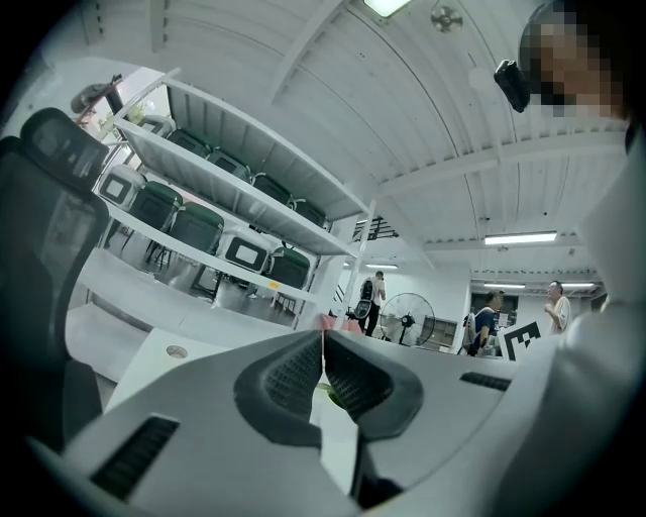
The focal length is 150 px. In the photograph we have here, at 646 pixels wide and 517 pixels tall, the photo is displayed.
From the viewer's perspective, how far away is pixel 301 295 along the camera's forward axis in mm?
931

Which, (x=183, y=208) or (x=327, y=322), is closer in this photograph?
(x=183, y=208)

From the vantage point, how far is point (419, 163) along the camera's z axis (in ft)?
5.551

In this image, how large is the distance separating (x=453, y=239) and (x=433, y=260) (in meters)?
1.197

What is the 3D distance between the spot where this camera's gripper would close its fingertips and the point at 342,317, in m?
1.100

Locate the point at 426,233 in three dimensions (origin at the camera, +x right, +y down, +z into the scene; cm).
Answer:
(239.2, -47.7, 314.0)

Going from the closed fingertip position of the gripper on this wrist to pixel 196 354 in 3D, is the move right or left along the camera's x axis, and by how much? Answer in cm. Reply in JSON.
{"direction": "left", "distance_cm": 35.9}

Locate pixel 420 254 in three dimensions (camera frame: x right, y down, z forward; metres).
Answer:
(2.556, 0.018, 3.631)

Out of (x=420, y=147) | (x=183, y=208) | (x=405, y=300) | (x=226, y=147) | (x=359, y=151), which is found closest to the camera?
(x=183, y=208)

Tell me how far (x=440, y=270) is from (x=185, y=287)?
247.91 inches

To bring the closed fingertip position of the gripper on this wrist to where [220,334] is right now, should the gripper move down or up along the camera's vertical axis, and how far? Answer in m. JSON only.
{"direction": "down", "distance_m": 0.427}

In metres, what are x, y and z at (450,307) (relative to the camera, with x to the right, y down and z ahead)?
(3.497, 1.464, 3.358)

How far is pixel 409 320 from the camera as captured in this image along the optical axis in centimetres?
193.2

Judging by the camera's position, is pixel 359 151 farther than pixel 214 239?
Yes

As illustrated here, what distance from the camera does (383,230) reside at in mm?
5326

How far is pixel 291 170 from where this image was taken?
1.147 meters

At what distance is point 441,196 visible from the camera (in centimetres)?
202.7

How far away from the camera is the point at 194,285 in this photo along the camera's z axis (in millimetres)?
2285

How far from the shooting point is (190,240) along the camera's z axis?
0.694m

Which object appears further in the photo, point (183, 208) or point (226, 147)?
point (226, 147)

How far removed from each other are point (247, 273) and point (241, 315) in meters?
0.747

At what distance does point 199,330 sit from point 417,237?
13.133 ft

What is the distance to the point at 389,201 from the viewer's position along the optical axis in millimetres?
2550

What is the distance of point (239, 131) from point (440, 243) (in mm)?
4225

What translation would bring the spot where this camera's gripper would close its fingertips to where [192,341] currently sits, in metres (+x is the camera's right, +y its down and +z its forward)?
(-0.411, 0.217, 0.236)

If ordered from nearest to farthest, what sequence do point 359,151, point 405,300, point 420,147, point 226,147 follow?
point 226,147, point 420,147, point 359,151, point 405,300

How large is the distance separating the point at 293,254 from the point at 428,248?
12.031ft
